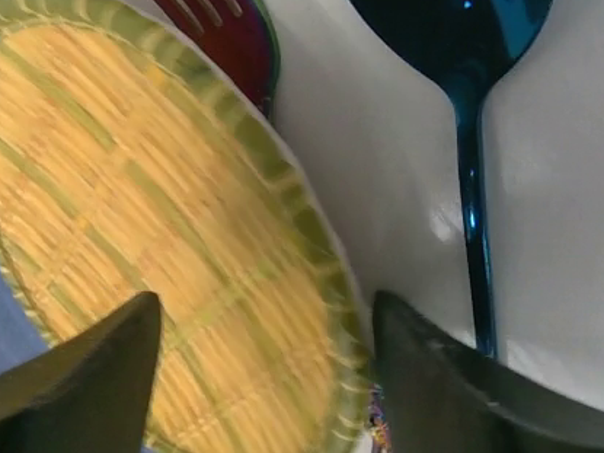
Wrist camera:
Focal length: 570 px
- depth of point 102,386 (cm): 9.7
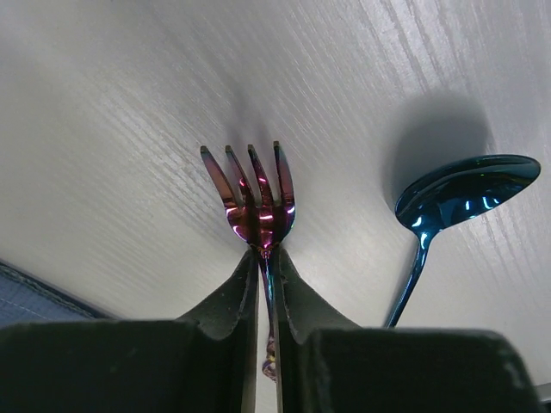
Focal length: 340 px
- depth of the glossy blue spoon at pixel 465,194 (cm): 10.7
